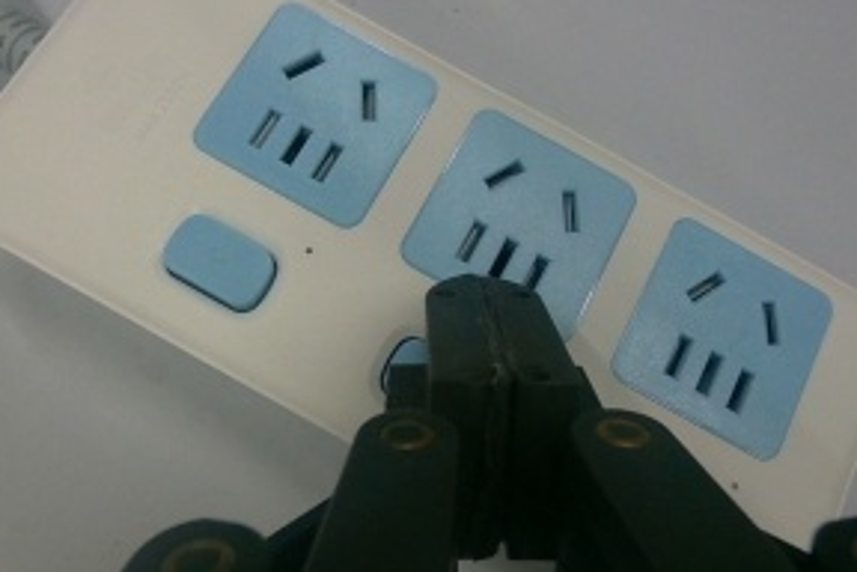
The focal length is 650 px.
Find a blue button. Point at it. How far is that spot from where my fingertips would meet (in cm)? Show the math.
Where the fingertips would meet: pixel (469, 344), depth: about 11.2 cm
Blue button: pixel (221, 260), depth: about 10.9 cm
Forward = object depth - fingertip depth = 10.9 - 11.2 = -0.3 cm
Right of the fingertips: about -4.2 cm
Down from the fingertips: about -1.4 cm
Distance = sqrt(forward^2 + right^2 + down^2) = sqrt((-0.3)^2 + (-4.2)^2 + (-1.4)^2) = 4.4 cm
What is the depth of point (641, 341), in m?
0.114
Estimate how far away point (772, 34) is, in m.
0.163
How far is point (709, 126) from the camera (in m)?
0.157
